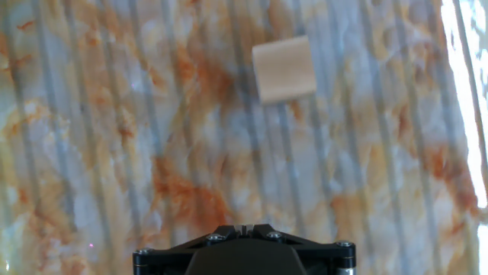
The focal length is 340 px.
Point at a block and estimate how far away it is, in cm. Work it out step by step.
Position in the image: (282, 57)
Opposite edges: (255, 76), (313, 65)
Span in pixels = sqrt((313 - 255)^2 + (76 - 65)^2) = 59 px
Actual span: about 6.3 cm
Distance from the camera = focal length * actual span / span in pixels = 340 * 6.3 / 59 = 36.3 cm
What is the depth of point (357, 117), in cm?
42.7
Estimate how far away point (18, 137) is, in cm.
43.3
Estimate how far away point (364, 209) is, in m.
0.43
